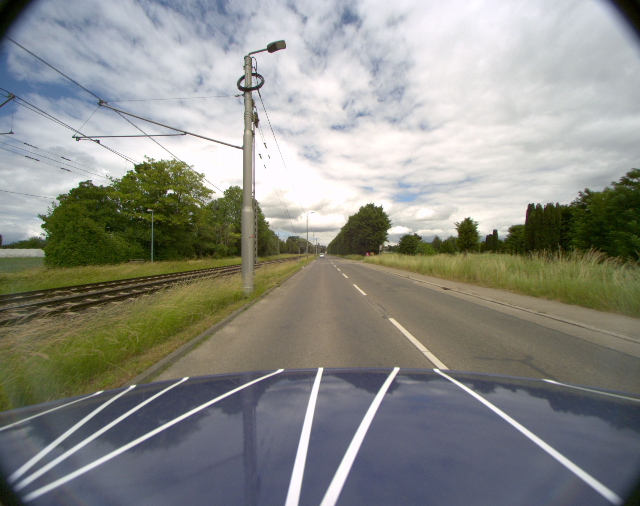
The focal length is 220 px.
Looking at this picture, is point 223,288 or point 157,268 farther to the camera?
point 157,268

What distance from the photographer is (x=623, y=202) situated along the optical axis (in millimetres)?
9044

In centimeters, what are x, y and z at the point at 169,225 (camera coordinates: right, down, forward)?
(-2310, -449, 3427)

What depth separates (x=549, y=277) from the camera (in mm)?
9169

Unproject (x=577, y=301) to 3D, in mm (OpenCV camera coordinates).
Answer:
(7297, 1293, 6405)

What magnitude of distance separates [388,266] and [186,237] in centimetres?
2903

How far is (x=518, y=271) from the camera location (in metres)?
10.8

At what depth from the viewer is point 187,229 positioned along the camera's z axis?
3532 cm

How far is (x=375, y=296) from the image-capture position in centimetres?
872

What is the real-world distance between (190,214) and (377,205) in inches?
1603

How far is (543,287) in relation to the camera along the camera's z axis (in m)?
7.80

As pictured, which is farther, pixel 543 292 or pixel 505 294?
pixel 505 294

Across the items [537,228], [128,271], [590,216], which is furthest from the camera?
[128,271]

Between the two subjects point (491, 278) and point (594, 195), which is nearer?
point (491, 278)

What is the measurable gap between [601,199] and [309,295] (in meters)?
15.5

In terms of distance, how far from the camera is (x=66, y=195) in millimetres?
25165

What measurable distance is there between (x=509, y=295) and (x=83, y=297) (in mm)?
16458

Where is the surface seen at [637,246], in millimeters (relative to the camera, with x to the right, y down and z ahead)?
(11699, -342, 8304)

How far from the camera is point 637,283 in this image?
6680 millimetres

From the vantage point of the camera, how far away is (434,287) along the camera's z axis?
1068cm

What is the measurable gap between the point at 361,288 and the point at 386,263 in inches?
628

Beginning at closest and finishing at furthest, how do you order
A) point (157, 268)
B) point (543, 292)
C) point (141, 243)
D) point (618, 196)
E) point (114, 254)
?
point (543, 292) → point (618, 196) → point (157, 268) → point (114, 254) → point (141, 243)

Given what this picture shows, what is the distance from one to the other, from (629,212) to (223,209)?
58.2 metres
